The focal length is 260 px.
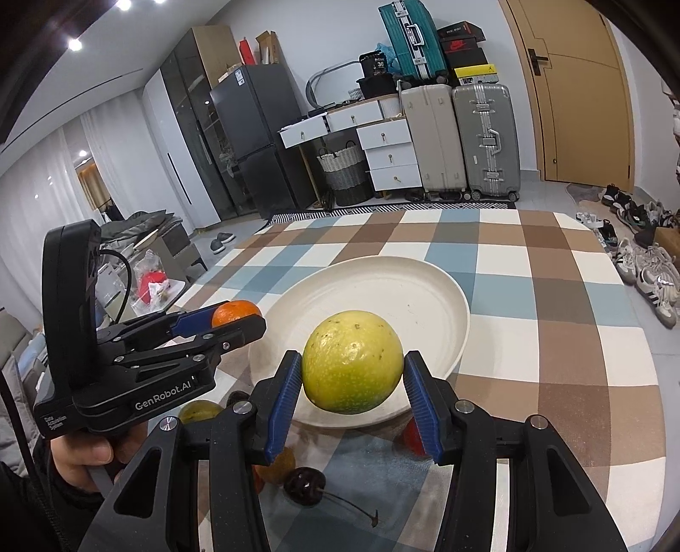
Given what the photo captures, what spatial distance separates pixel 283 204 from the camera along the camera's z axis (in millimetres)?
2104

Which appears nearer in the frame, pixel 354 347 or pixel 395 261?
pixel 354 347

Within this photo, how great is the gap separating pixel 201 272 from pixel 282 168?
1042 millimetres

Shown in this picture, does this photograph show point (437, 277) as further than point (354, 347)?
Yes

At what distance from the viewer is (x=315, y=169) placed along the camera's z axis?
6.416ft

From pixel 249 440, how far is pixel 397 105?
1.73 m

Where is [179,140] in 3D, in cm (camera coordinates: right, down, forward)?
(-195.6, -173.2, 206.8)

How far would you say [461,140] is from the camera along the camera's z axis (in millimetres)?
1218

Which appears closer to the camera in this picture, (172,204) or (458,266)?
(458,266)

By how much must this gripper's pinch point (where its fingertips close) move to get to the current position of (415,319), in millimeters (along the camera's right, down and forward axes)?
(56, -14, 103)

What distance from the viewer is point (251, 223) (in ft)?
7.82

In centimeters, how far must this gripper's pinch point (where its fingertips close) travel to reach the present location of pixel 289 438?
9.9

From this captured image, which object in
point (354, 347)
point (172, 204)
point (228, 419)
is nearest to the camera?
point (228, 419)

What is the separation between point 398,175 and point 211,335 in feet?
5.51

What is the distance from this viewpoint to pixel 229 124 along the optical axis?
67.19 inches

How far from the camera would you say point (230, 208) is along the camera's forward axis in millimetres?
2528

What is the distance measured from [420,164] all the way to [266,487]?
168.2cm

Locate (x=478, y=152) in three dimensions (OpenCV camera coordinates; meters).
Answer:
(0.714, -0.809, 1.204)

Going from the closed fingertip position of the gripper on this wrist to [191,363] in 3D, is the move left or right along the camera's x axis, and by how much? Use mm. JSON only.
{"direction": "left", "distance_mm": 84}

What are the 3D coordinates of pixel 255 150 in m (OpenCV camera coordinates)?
(-0.815, -1.201, 1.820)

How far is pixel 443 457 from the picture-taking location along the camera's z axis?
0.207 feet

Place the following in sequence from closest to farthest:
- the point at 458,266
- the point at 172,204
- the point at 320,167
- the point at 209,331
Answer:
1. the point at 209,331
2. the point at 458,266
3. the point at 320,167
4. the point at 172,204

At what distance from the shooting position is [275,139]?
1.71 metres

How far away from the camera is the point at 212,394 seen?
0.743ft

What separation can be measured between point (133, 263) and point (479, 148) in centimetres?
190.1

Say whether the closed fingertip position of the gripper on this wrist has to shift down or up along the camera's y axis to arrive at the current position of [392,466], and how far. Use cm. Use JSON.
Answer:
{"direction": "down", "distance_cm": 7.4}

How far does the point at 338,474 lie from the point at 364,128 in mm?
1733
